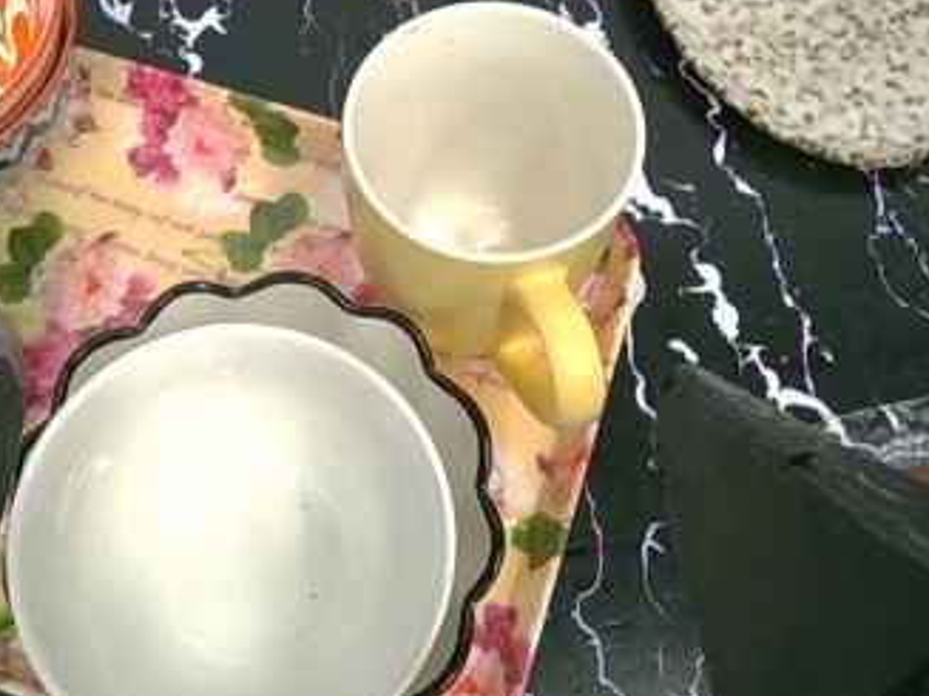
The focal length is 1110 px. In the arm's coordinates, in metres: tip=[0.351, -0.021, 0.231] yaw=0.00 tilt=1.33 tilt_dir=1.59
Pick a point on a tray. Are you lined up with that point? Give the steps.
Tray: pixel (166, 180)
Spot straight below the gripper: (368, 599)
Offset right in the picture ~ -0.076 m
Offset up in the picture ~ 0.154 m
Picture right, in the arm's axes = (cos(yaw), sin(yaw)) = (cos(0.00), sin(0.00)) = (1.000, 0.000)
Picture up, in the arm's axes = (-sin(yaw), cos(yaw)) = (0.000, 1.000)
Move = offset right * picture right + offset up * picture up = -0.076 * (1.000, 0.000) + 0.154 * (0.000, 1.000) = (-0.076, 0.154) m
Target = tip + move = (0.351, -0.021) + (-0.076, 0.154) = (0.275, 0.133) m
Distance to move = sqrt((-0.076)**2 + 0.154**2) = 0.172 m
Lined up (within 0.02 m)? 0.172 >= 0.02, so no
